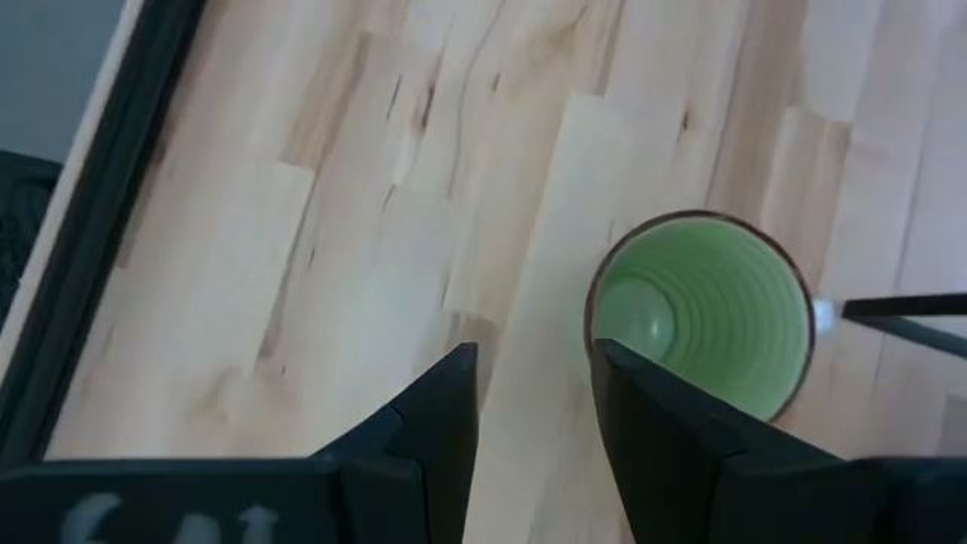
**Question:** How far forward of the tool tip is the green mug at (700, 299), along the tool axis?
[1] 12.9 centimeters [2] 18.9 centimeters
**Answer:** [1]

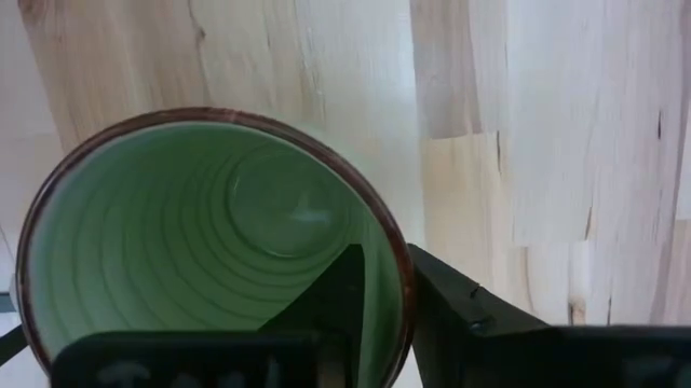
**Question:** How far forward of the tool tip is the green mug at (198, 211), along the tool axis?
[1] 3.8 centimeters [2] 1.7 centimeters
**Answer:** [1]

